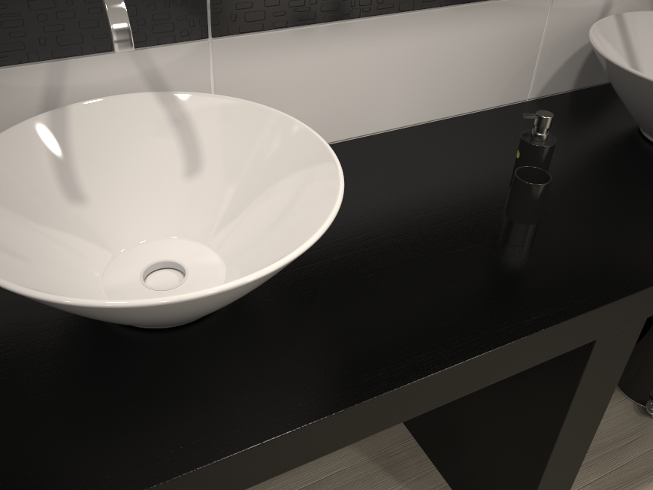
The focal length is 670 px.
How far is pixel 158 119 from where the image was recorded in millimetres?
1168

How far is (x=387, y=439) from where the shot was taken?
190 cm

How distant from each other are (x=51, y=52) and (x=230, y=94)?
1.12 ft

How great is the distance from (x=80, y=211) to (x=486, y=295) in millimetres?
683

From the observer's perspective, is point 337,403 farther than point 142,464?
Yes

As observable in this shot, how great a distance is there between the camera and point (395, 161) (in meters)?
1.44

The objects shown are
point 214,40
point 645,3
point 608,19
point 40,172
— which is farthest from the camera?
point 645,3

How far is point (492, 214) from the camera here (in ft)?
4.27

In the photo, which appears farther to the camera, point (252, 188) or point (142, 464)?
point (252, 188)

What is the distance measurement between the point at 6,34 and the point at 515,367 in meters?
0.97

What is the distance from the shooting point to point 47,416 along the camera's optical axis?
2.88 ft

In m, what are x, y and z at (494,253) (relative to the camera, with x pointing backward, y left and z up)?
(-1.20, -0.30, -0.01)

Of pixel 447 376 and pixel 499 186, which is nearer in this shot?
pixel 447 376

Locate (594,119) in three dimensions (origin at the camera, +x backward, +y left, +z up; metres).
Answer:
(-1.66, -0.67, 0.31)

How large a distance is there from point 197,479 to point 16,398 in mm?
275

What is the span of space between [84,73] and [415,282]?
0.68 metres

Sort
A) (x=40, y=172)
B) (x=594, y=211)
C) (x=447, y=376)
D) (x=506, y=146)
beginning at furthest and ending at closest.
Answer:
(x=506, y=146) > (x=594, y=211) > (x=40, y=172) > (x=447, y=376)

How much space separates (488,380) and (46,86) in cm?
88

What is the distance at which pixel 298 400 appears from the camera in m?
0.92

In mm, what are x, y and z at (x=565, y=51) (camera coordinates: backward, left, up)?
(-1693, -612, 495)

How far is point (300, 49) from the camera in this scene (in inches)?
52.0

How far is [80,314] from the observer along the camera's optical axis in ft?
2.69

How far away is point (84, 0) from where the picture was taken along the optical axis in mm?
1073
